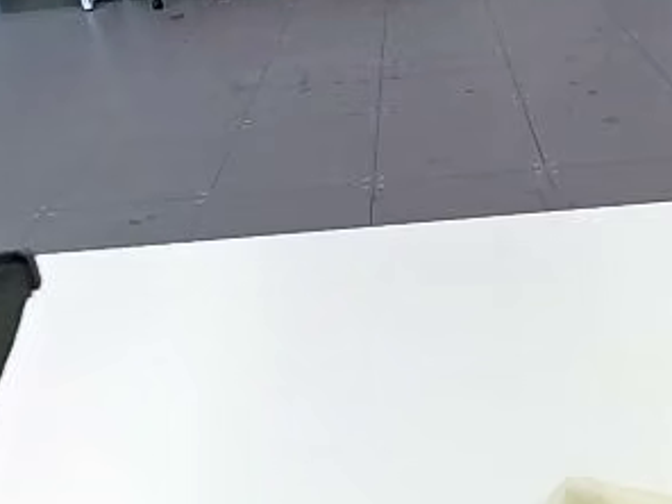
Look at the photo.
Q: Given point [632, 393] and point [645, 237], return the one closer to the camera.
Options: point [645, 237] | point [632, 393]
A: point [632, 393]
Q: How far back from the lens is point [253, 264]?
Options: 0.351 m | 0.492 m
A: 0.492 m
Q: Give the range difference of point [534, 230] relative to point [130, 434].
Options: 0.086 m | 0.135 m
A: 0.086 m
Q: I want to know how far point [616, 375] is from the camera.
Options: 0.048 m | 0.346 m | 0.092 m | 0.179 m
A: 0.346 m
Q: Let me check the distance from point [616, 375] to point [534, 230].
Options: 0.253 m | 0.146 m
A: 0.146 m
Q: What is the Euclidean distance between point [645, 237] and point [253, 264]?
Options: 0.060 m | 0.270 m | 0.128 m
A: 0.270 m
